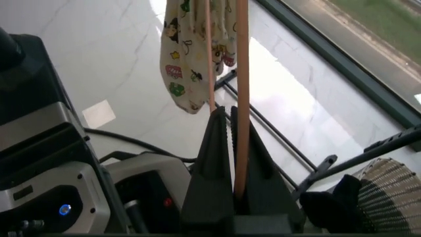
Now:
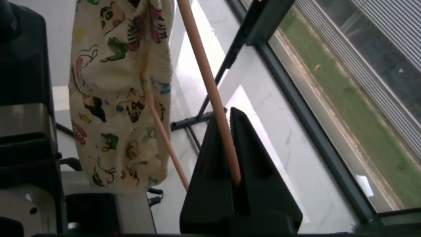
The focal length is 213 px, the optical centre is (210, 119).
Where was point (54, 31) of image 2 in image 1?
[74, 52]
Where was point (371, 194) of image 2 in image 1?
out of view
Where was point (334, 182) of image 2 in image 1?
[382, 106]
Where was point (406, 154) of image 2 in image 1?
out of view
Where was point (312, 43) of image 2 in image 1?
out of view
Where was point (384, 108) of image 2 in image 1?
out of view
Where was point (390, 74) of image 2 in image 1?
out of view
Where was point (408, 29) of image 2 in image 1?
out of view
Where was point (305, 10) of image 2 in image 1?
out of view
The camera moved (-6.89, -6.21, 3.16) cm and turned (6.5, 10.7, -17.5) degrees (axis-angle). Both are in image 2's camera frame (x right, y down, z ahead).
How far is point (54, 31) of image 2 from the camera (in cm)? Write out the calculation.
Same point in image 1: (74, 52)
Lens distortion: small
With the camera's turn undone = (74, 52) rotated by (-6.5, -10.7, 17.5) degrees = (45, 23)
Disparity in x = 45 - 54 = -9 px, too small to triangulate
Estimated depth ≈ 123.9 cm
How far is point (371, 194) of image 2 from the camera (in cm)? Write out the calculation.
Same point in image 1: out of view, so can't triangulate
Estimated depth ≈ 121.6 cm
